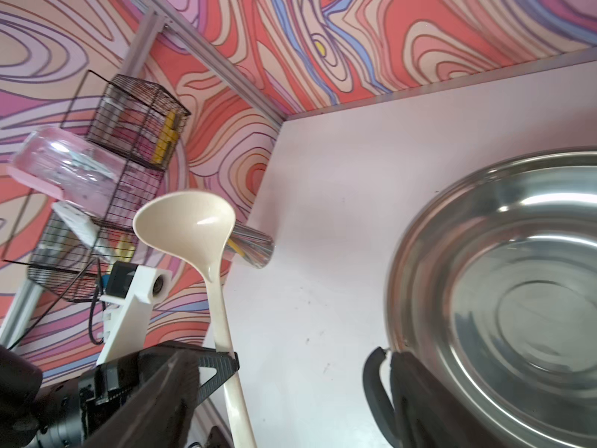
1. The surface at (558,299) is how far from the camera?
Maybe 270 millimeters.
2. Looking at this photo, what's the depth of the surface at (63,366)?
I'd estimate 596 millimeters.
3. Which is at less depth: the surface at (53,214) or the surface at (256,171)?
The surface at (53,214) is the nearer one.
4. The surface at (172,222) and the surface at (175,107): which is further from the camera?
That's the surface at (175,107).
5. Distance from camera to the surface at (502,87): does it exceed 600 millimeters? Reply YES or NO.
NO
